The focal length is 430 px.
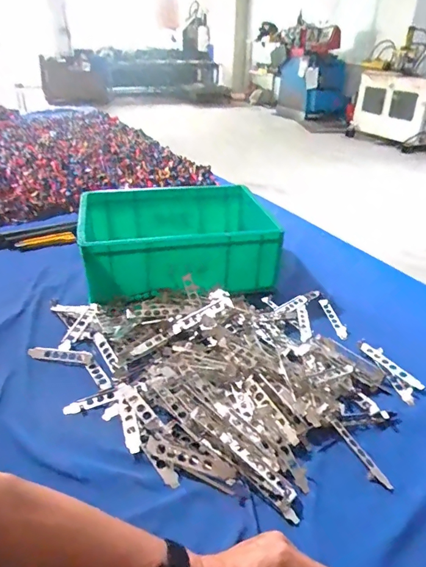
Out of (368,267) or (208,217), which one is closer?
(368,267)

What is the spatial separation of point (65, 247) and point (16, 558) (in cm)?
83.8

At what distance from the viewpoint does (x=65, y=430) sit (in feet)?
1.944

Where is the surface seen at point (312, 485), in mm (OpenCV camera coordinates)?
(123, 250, 529)

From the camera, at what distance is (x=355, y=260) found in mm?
1043

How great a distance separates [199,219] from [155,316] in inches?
18.64

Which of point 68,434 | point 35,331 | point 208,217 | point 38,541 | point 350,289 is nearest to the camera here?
point 38,541

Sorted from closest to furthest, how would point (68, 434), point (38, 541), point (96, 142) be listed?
point (38, 541) → point (68, 434) → point (96, 142)

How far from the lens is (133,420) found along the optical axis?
59.3 cm

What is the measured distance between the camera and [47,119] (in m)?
2.374

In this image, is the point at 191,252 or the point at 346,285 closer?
the point at 191,252

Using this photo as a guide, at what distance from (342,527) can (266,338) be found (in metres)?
0.332

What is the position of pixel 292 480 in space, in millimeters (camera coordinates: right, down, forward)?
(98, 243, 528)

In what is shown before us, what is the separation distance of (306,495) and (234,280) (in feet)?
1.620

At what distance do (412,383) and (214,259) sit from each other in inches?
16.85

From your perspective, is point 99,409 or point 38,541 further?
point 99,409

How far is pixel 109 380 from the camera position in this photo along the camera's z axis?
66.9 cm

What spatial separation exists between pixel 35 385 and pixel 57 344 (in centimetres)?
10.2

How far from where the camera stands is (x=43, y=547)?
1.097 ft

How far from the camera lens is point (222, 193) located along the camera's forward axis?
111.5 centimetres

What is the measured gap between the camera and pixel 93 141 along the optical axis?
210.9 centimetres

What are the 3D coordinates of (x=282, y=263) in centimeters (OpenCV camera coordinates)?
(18.5, -5.4, 113.2)

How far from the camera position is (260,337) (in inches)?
29.45
